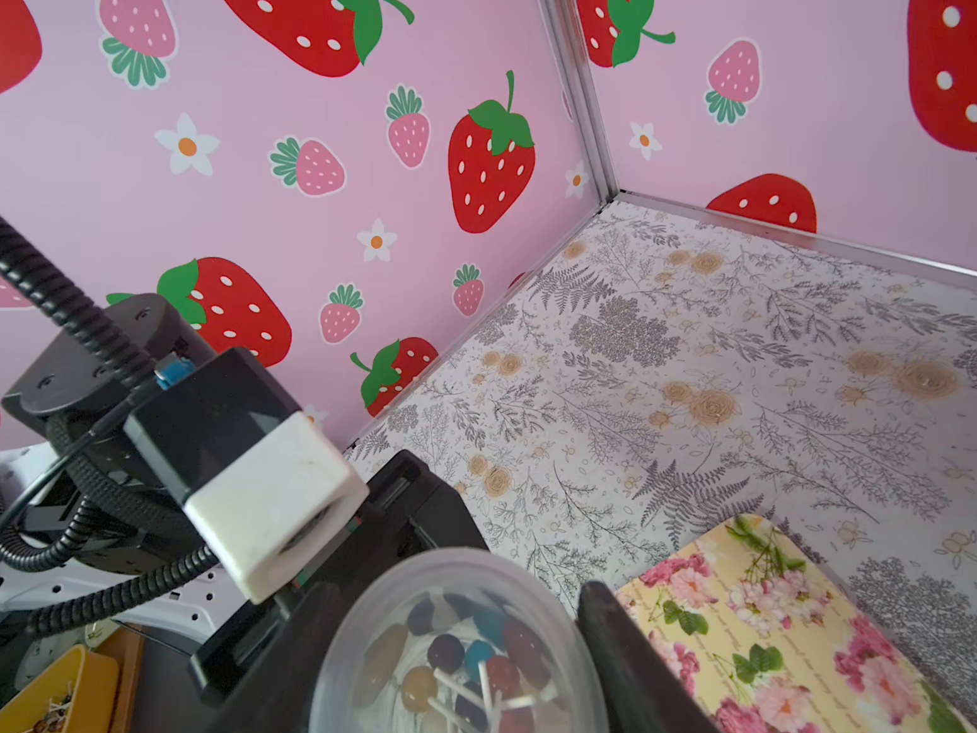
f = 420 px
* **depth reading for the translucent lid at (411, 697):** 3 inches.
